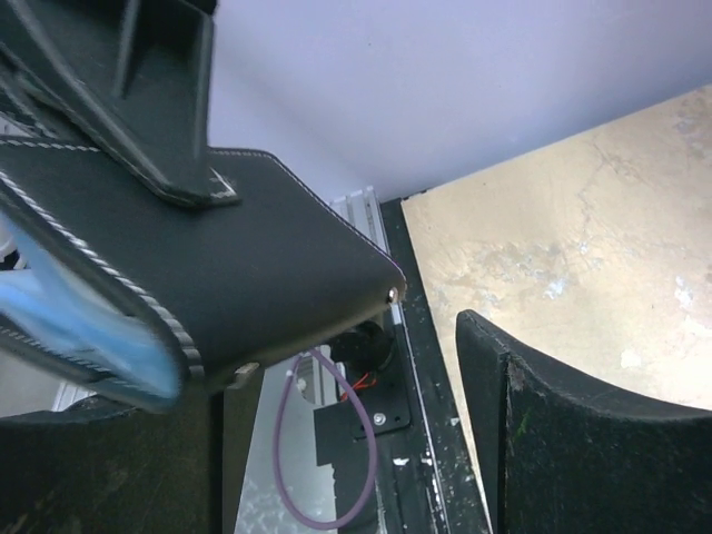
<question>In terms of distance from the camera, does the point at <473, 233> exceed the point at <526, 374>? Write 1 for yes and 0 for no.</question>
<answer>1</answer>
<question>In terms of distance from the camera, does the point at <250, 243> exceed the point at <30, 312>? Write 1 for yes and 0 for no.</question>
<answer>1</answer>
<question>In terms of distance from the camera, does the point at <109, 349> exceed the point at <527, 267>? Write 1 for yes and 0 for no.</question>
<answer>0</answer>
